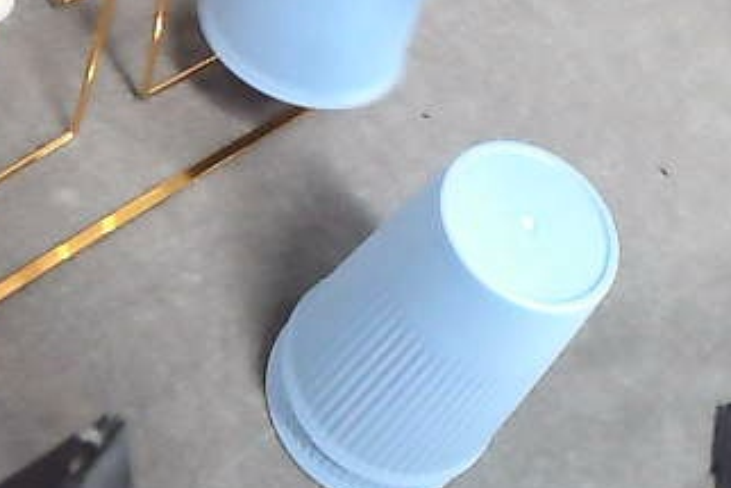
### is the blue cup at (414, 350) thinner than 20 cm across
Yes

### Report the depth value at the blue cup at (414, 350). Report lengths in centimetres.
30.1 cm

